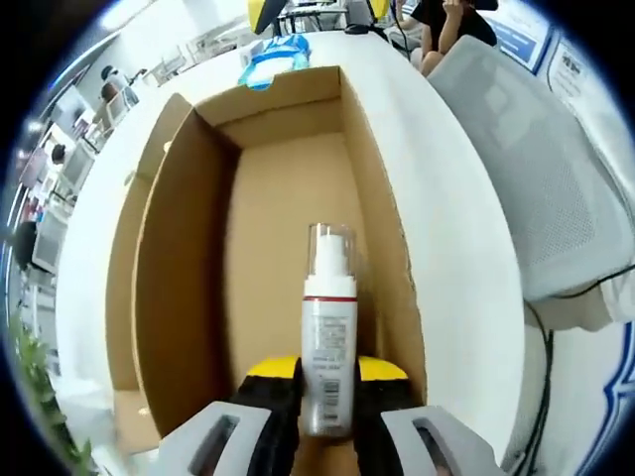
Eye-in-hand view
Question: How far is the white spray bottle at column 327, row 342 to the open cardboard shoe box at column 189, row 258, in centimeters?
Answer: 13.3 centimeters

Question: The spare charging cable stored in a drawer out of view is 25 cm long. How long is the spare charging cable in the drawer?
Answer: The spare charging cable is 25 cm long.

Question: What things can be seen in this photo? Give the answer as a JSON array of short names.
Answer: ["cardboard box", "white bottle with a clear cap", "gripper with black and yellow fingers", "white table", "blue and white soft packet", "grey mesh panel", "black cable", "people in the background", "green plant"]

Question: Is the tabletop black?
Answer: No, the tabletop is white.

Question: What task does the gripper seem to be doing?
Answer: It seems to be putting a white bottle into a cardboard box or taking it out.

